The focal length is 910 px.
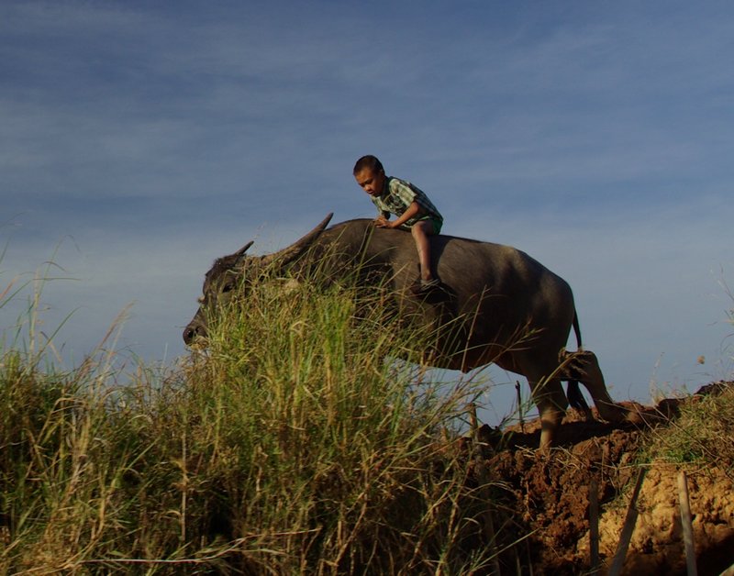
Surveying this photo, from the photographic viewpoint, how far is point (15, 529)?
4090 mm

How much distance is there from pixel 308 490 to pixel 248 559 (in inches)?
16.2

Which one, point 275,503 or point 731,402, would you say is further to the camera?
point 731,402

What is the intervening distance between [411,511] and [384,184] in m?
3.84

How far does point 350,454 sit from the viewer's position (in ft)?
14.2

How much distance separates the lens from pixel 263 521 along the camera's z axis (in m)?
4.27

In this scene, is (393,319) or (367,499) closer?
(367,499)

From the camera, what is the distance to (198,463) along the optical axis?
14.4 feet

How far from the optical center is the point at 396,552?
4406mm

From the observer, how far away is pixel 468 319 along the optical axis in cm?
750

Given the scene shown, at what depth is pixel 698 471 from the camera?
633cm

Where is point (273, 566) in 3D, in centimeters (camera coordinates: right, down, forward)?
(-42, 126, 413)

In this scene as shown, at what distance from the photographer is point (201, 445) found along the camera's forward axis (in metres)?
4.47

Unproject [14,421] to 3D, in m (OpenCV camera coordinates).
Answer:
(-1.73, 0.65, 4.47)

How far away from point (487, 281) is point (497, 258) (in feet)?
1.24

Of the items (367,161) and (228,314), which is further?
(367,161)

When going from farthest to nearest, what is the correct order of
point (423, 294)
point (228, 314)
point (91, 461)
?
point (423, 294) > point (228, 314) > point (91, 461)

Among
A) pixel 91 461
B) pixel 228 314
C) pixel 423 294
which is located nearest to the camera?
pixel 91 461

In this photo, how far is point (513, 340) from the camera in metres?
7.85

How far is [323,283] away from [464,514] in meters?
2.47

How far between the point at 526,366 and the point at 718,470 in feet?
6.44

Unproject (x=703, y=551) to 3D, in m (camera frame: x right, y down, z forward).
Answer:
(2.27, 1.78, 6.15)

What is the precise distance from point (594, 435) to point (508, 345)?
3.40 feet
